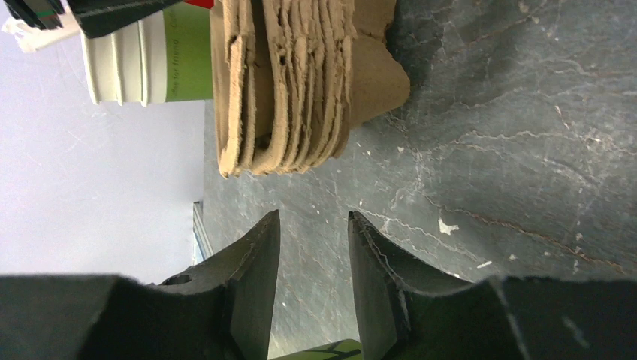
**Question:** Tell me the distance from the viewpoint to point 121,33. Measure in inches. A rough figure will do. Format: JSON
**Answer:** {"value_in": 8}

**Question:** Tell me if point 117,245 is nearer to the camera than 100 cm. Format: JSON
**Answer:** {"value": true}

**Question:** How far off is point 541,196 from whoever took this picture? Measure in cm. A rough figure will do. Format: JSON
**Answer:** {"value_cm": 11}

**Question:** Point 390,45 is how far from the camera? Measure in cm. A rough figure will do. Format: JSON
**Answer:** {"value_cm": 17}

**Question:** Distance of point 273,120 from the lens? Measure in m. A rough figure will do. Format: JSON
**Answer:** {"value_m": 0.12}

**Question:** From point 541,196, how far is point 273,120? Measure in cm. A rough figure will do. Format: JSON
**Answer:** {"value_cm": 10}

